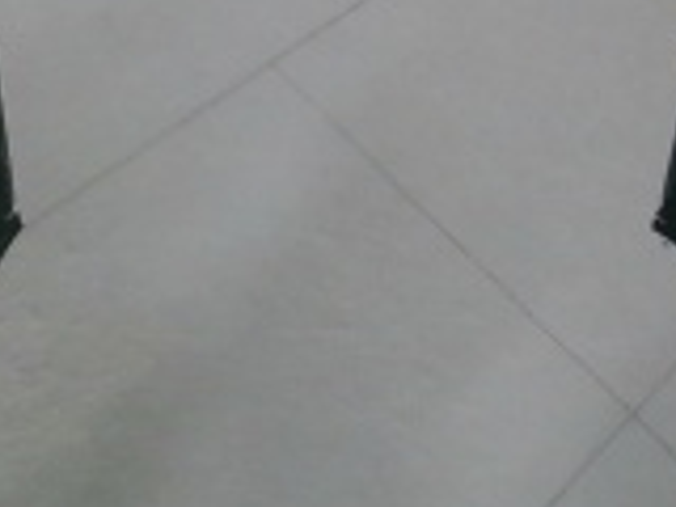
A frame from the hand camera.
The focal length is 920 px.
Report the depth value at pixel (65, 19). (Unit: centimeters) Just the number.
17.8
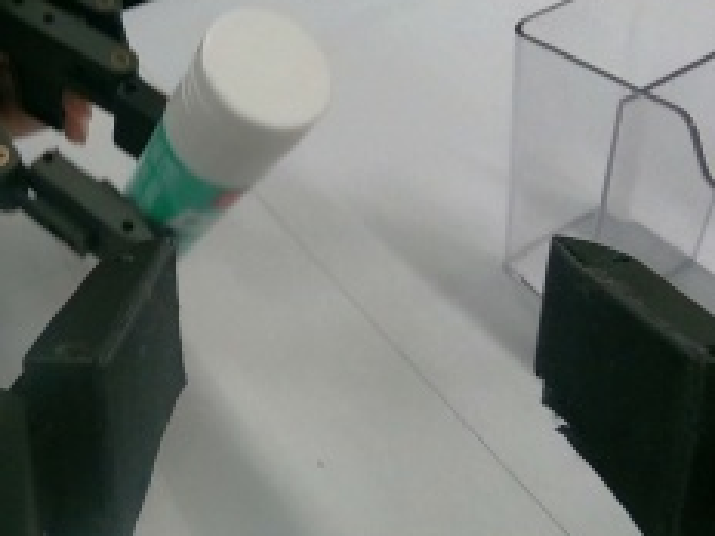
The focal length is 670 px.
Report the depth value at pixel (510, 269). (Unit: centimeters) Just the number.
26.5
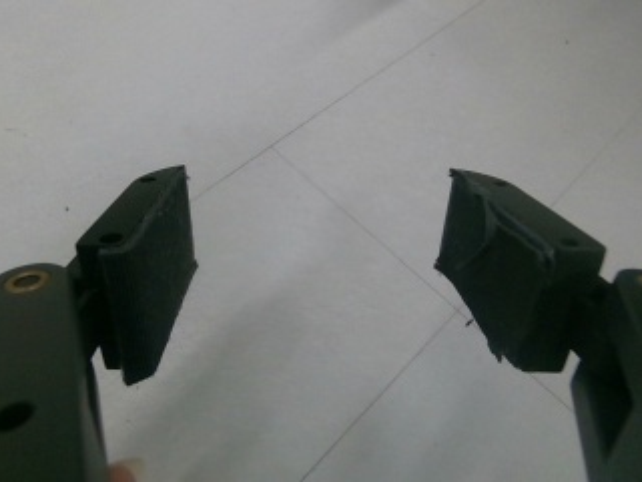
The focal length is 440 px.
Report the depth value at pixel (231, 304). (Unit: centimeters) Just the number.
14.0
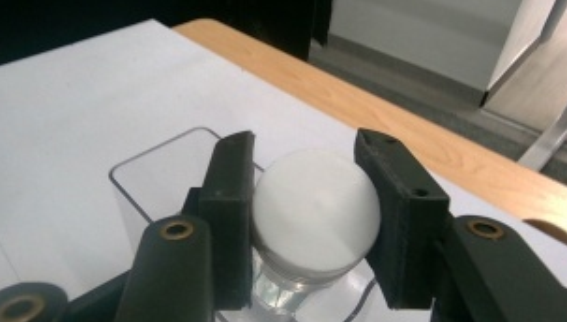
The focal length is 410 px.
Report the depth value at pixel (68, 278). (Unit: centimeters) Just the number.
26.6
